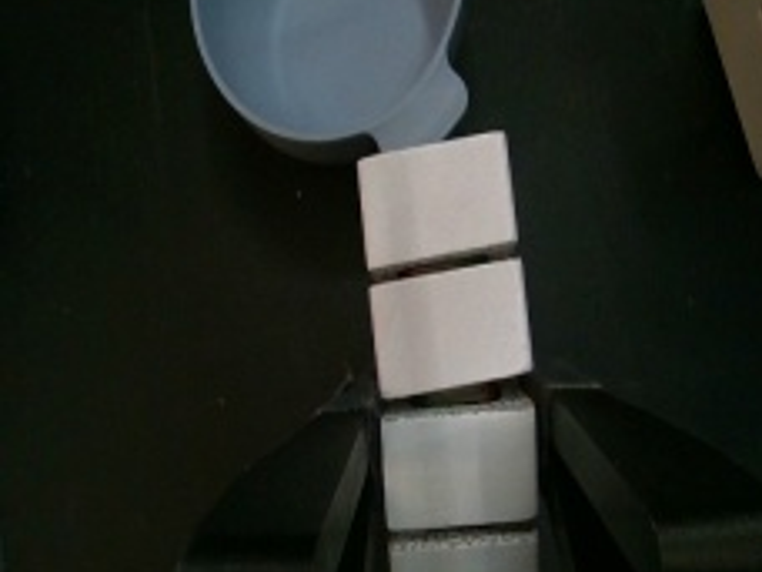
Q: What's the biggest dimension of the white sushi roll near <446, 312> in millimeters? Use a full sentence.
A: The longest measurement of the white sushi roll near <446, 312> is around 33 millimetres.
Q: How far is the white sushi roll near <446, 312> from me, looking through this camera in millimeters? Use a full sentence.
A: The white sushi roll near <446, 312> has a depth from the camera of 113 millimetres.
